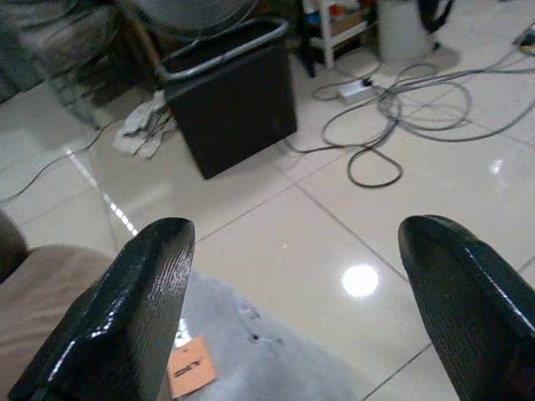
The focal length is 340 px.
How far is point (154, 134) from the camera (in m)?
1.349
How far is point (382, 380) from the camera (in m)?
0.628
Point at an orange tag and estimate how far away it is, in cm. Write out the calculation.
Position in the image: (190, 368)
Edge pixels: (168, 376), (211, 356)
Apparent span = sqrt((211 - 168)^2 + (376 - 356)^2) = 47 px
Physical span: about 4.4 cm
Distance = focal length * physical span / apparent span = 340 * 4.4 / 47 = 31.8 cm
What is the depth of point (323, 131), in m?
1.152
